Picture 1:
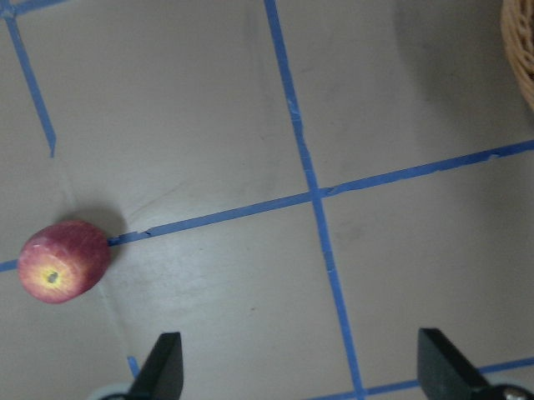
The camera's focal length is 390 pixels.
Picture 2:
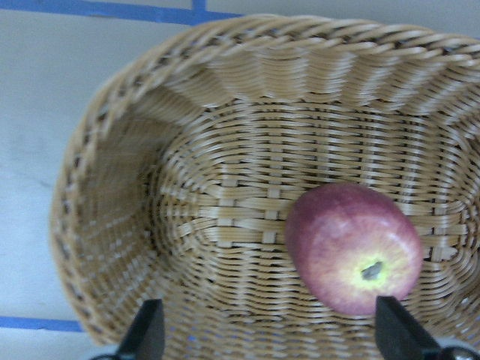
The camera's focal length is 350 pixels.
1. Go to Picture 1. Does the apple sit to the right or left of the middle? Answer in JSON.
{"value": "left"}
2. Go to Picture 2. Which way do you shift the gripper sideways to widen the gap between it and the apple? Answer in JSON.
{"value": "left"}
